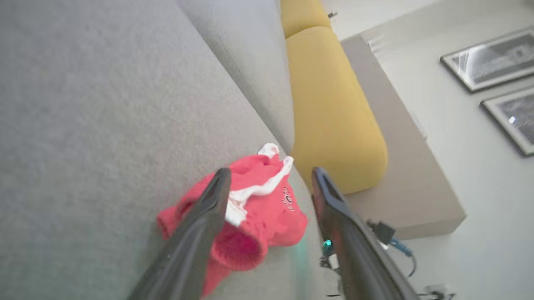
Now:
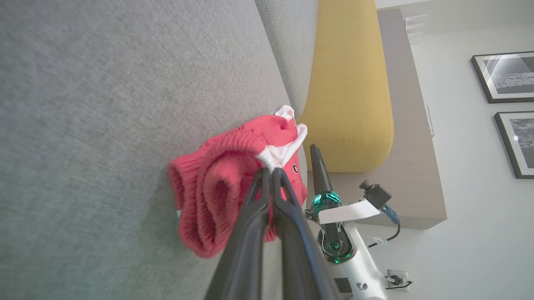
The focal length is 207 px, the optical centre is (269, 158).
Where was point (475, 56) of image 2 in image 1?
[443, 57]
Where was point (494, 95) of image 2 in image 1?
[473, 86]
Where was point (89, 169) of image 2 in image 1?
[89, 230]
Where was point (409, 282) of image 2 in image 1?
[452, 294]
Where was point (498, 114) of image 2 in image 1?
[483, 102]
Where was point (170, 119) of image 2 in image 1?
[154, 178]
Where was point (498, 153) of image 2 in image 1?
[497, 138]
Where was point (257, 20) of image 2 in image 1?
[225, 80]
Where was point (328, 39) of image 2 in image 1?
[302, 76]
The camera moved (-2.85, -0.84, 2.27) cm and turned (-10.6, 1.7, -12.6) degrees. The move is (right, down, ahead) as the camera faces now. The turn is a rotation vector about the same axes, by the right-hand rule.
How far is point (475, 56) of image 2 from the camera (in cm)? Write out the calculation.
In image 1: (443, 57)
Lens distortion: too large to triangulate
Depth by eye ~ 138.2 cm
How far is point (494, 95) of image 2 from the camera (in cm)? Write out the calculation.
In image 1: (473, 86)
Lens distortion: too large to triangulate
Depth by eye ~ 122.9 cm
